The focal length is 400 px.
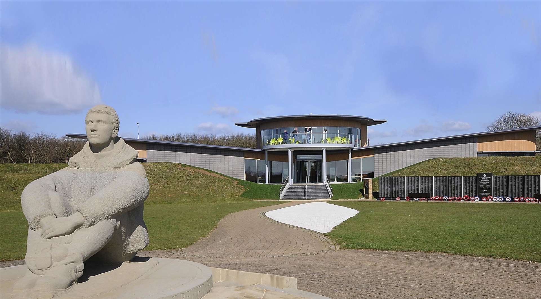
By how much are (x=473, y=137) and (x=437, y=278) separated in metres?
36.1

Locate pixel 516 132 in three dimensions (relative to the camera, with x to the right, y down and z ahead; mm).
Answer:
(24152, -1647, 39562)

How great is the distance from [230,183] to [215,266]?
28.5 metres

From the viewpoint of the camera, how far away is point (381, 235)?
13023mm

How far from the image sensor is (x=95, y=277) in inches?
192

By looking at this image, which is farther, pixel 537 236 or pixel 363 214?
pixel 363 214

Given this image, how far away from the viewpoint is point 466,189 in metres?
29.7

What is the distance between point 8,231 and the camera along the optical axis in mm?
14398

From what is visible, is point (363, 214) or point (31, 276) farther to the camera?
point (363, 214)

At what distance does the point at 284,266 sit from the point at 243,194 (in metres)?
26.8

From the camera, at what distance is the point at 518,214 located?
18.6 m

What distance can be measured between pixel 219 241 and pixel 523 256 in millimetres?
8146

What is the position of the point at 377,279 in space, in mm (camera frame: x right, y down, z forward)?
(1972, 2409, 7445)

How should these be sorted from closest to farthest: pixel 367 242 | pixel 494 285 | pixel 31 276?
pixel 31 276 < pixel 494 285 < pixel 367 242

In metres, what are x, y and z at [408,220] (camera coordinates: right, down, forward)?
(5.75, 2.97, 16.83)

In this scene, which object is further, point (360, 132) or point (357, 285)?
point (360, 132)

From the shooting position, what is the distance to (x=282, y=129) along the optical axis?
40.5 metres

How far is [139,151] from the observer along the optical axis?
133 ft

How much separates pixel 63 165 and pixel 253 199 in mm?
17645

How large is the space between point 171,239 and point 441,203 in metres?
20.5

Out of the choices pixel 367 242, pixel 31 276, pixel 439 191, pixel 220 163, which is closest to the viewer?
pixel 31 276

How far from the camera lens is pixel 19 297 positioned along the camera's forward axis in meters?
4.11

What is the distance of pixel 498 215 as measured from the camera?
18156 millimetres
